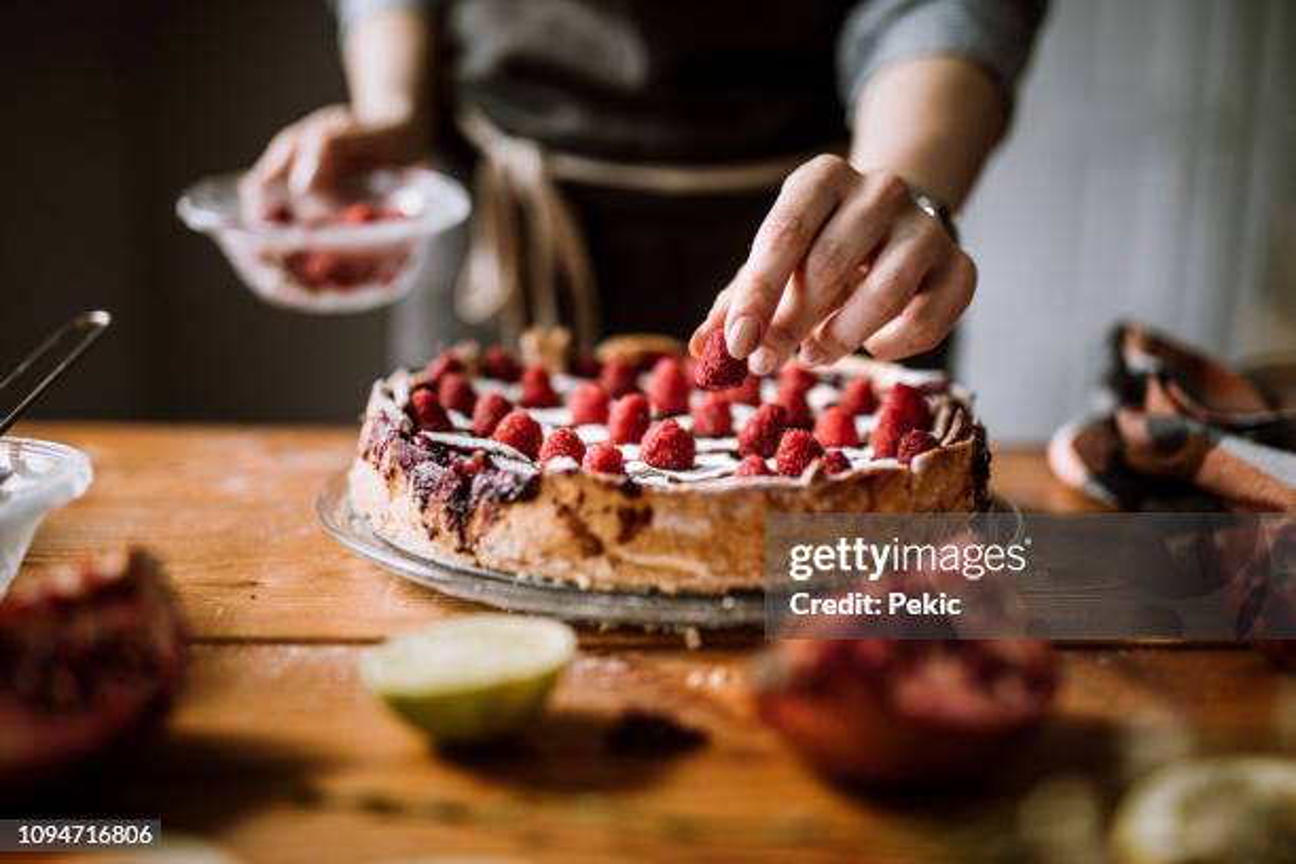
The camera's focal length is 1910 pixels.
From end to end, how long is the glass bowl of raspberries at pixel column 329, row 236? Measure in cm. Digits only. 14.0
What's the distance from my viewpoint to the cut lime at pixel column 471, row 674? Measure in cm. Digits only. 57.7
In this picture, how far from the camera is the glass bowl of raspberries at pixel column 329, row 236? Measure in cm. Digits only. 92.1
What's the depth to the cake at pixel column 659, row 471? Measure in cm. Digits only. 73.2
